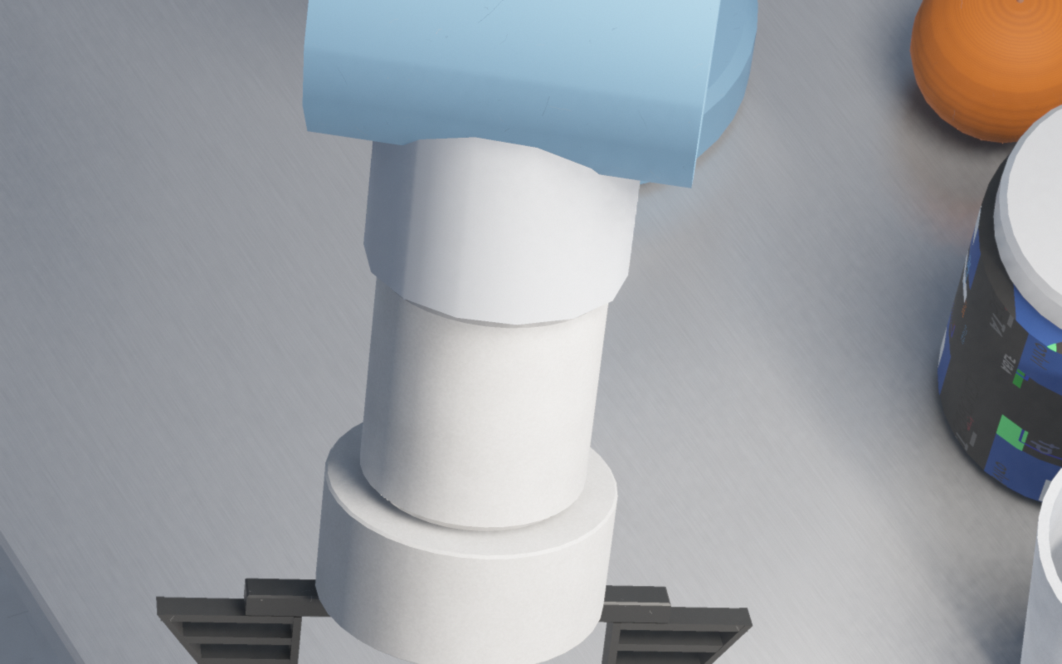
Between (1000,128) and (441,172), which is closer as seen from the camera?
(441,172)

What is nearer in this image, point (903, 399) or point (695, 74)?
point (695, 74)

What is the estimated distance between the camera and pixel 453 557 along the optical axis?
85.5 cm

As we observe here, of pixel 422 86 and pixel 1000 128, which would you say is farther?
pixel 1000 128

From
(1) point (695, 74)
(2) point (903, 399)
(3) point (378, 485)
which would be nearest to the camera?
(1) point (695, 74)

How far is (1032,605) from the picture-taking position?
3.428 ft

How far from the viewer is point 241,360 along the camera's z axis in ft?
3.77

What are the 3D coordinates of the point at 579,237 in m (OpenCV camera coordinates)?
(0.011, -0.021, 0.825)

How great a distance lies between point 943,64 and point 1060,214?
0.12 metres

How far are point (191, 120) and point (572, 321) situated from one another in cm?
37.2

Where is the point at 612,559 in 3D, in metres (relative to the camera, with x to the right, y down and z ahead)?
(0.025, 0.069, 1.123)

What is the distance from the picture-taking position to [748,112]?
1.20m

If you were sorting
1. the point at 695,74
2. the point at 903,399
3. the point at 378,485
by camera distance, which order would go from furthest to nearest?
1. the point at 903,399
2. the point at 378,485
3. the point at 695,74

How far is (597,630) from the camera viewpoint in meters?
1.11

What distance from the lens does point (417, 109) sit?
2.631ft

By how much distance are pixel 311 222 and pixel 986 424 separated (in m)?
0.22

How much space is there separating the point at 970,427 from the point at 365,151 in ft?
0.70

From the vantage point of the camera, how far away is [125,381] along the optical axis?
1145 millimetres

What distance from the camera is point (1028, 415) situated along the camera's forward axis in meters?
1.09

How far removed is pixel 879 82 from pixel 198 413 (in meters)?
0.25

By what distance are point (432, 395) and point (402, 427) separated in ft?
0.04

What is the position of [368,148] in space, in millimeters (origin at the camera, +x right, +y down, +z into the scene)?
(-52, -59, 1186)

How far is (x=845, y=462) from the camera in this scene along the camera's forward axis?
114.0 centimetres
